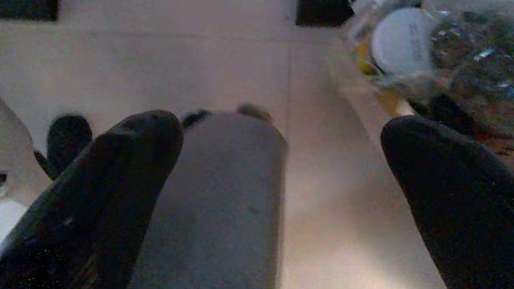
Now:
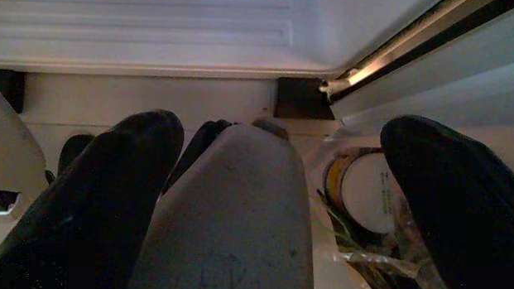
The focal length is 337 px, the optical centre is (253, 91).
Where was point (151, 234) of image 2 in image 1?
on the gripper
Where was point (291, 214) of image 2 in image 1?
on the gripper
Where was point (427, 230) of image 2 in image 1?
on the gripper
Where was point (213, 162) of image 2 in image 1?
on the gripper
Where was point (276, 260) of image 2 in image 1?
on the gripper
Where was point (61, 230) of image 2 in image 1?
on the gripper
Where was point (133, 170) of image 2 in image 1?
on the gripper
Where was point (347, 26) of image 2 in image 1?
out of view
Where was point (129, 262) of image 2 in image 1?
on the gripper
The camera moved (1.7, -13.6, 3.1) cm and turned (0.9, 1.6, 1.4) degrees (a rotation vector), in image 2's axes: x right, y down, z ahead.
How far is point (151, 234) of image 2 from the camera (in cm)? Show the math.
Match in image 1: it moves with the camera, so can't triangulate
Estimated depth ~ 9.3 cm
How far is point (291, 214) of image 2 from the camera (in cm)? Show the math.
Match in image 1: it moves with the camera, so can't triangulate
Estimated depth ~ 11.5 cm
